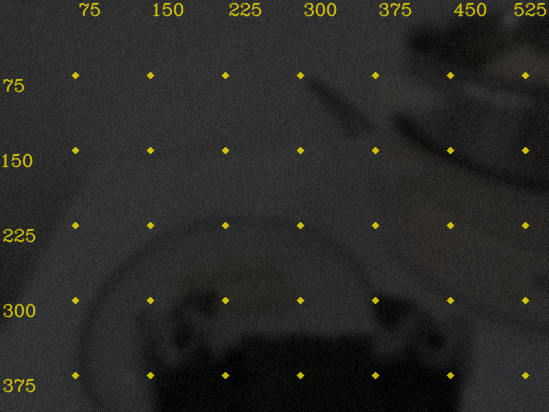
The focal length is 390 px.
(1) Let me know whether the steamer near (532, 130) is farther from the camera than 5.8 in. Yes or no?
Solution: Yes.
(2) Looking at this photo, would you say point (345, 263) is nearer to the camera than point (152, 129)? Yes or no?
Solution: Yes.
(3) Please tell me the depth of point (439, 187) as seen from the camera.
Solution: Close to 13.8 in.
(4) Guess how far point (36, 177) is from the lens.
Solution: Estimated at 25.2 in.
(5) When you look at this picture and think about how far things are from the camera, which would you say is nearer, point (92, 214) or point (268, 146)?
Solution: Point (92, 214) is nearer the lens.
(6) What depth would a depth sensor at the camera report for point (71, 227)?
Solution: About 19.9 in.
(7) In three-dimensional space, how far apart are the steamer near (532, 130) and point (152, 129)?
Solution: Somewhere around 20.8 in.
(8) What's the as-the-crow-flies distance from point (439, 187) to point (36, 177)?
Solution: 24.5 in or so.
